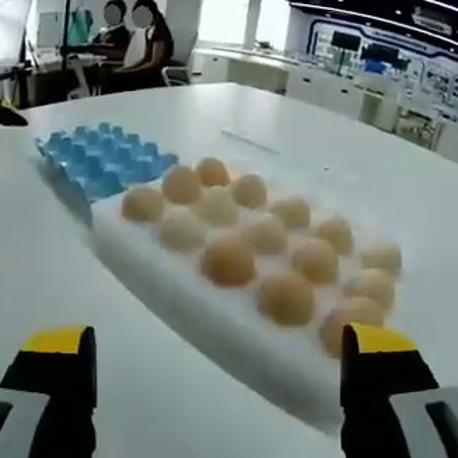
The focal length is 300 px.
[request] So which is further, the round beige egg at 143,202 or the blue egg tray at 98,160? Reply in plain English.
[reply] The blue egg tray, I'd say.
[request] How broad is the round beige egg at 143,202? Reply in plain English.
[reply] 0.039 metres, roughly.
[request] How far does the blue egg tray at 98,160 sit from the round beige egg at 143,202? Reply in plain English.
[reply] roughly 0.129 metres
